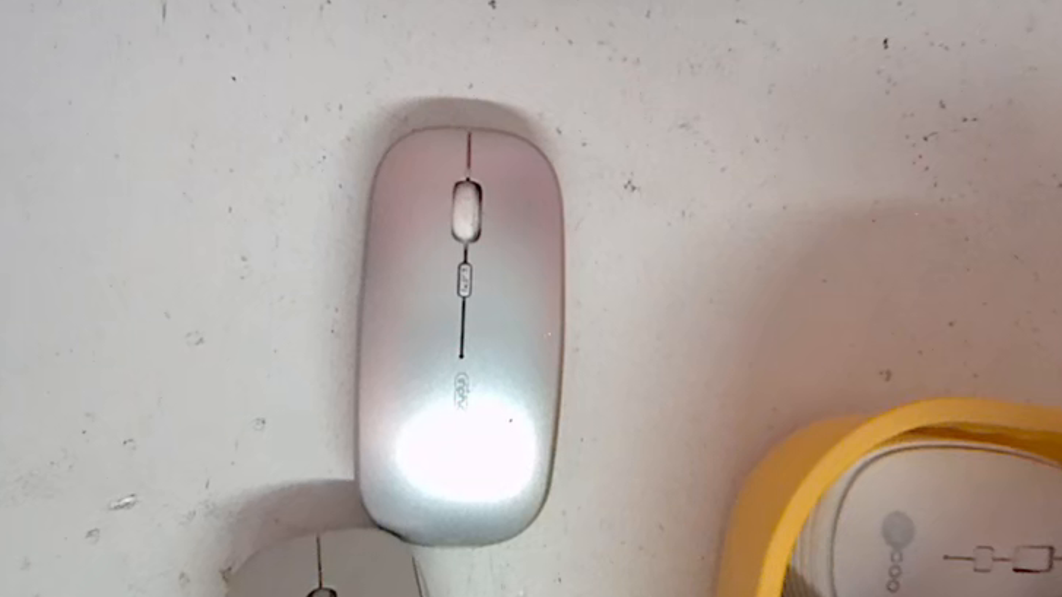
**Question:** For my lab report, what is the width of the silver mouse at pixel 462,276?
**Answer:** 2.2 inches

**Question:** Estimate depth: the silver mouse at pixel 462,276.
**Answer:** 10.5 inches

